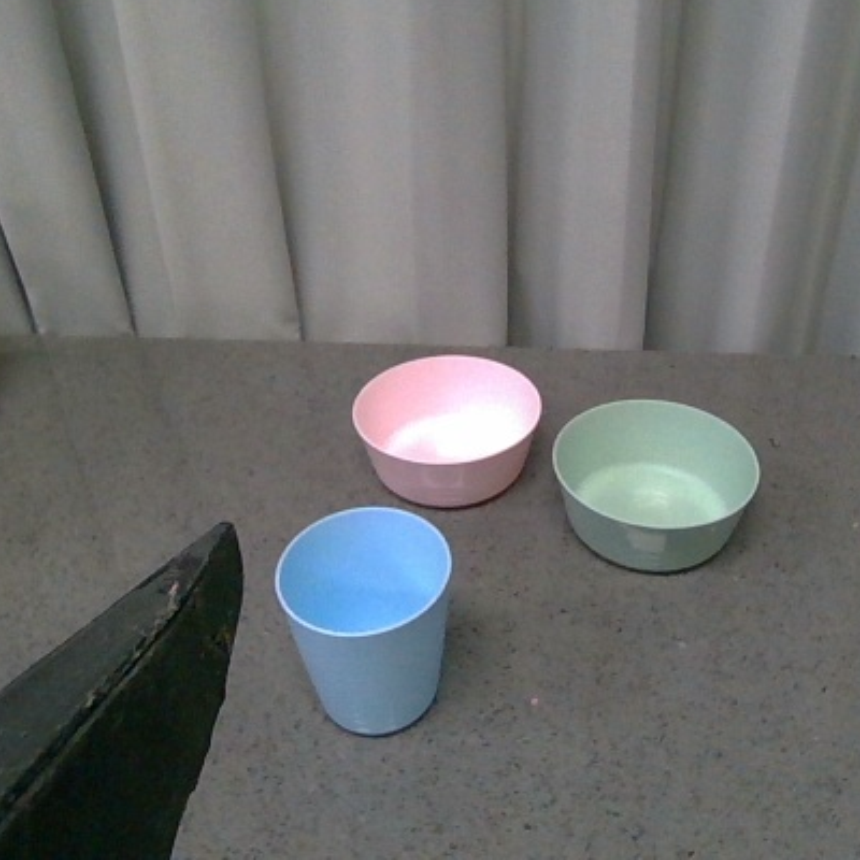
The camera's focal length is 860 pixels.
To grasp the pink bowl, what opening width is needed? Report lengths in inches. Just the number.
4
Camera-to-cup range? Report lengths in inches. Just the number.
16
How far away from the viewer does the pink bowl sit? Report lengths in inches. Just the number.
24
